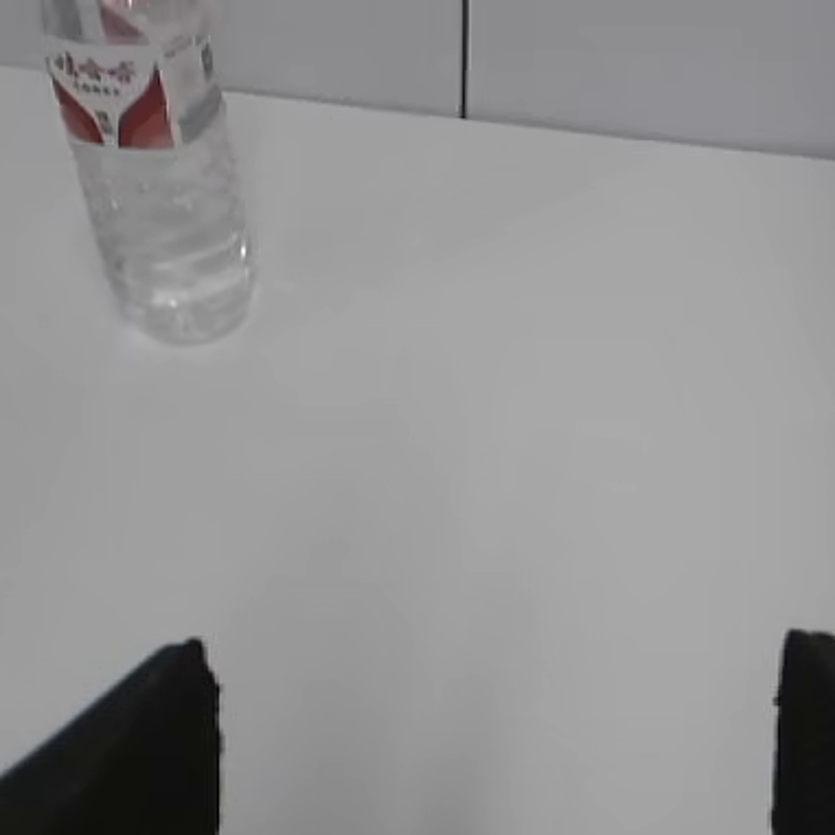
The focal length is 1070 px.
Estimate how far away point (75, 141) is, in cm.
46.0
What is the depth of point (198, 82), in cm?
45.4
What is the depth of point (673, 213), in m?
0.623
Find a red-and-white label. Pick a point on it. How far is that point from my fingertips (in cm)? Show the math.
Where the fingertips would meet: pixel (494, 711), depth ≈ 12.1 cm
Red-and-white label: pixel (128, 97), depth ≈ 43.7 cm
Forward = object depth - fingertip depth = 43.7 - 12.1 = 31.6 cm
Right of the fingertips ≈ -15.1 cm
Down from the fingertips ≈ -18.2 cm
Straight-line distance = √(forward² + right² + down²) = √(31.6² + (-15.1)² + (-18.2)²) = 39.5 cm
